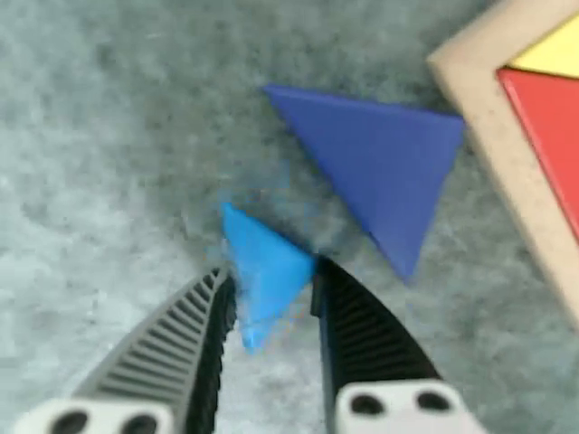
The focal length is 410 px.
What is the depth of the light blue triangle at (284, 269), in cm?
11.9
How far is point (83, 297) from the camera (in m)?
0.123
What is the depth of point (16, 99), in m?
0.099
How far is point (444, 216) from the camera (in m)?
0.114
